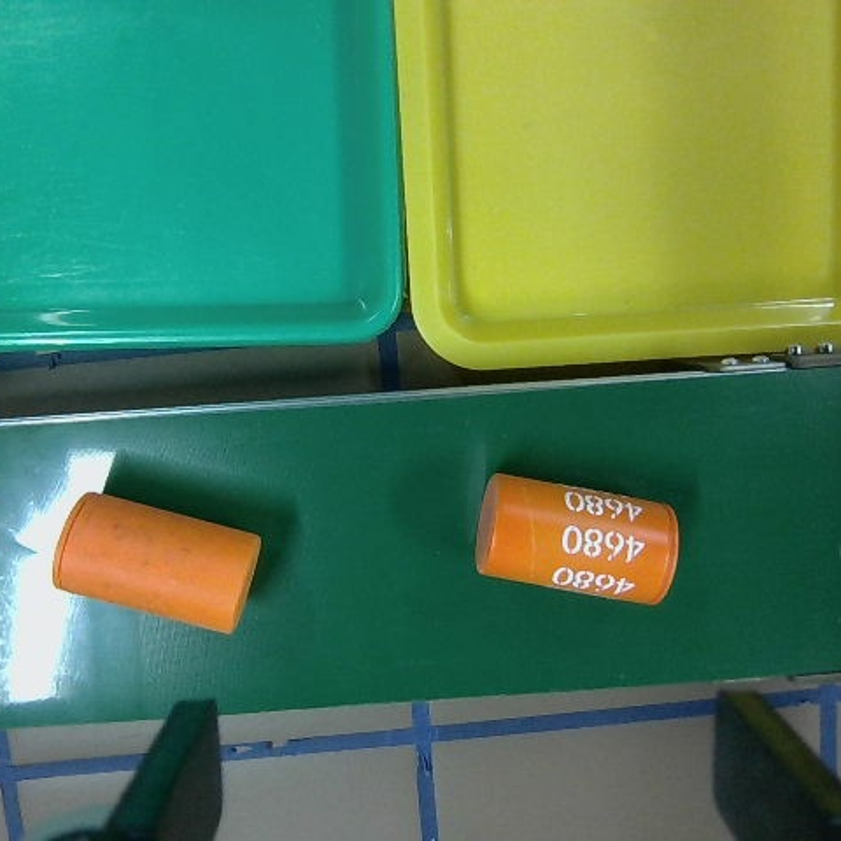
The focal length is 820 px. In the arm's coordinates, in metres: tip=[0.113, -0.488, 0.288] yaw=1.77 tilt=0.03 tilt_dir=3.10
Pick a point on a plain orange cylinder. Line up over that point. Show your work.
Plain orange cylinder: pixel (127, 552)
Going straight down, the gripper lands at: (424, 504)
Gap right in the picture ≈ -0.135 m
Gap up in the picture ≈ -0.015 m
Picture right, in the arm's axes = (cos(yaw), sin(yaw)) = (cos(1.77), sin(1.77)) = (-0.198, 0.980)
Picture up, in the arm's axes = (-sin(yaw), cos(yaw)) = (-0.980, -0.198)
Move = gap right · picture right + gap up · picture up = -0.135 · (-0.198, 0.980) + (-0.015) · (-0.980, -0.198) = (0.041, -0.129) m
Goal = tip + move = (0.113, -0.488) + (0.041, -0.129) = (0.154, -0.617) m
Distance to move = √(0.041² + (-0.129)²) = 0.135 m
Lined up to begin with (within 0.02 m)? 0.135 ≥ 0.02, so no
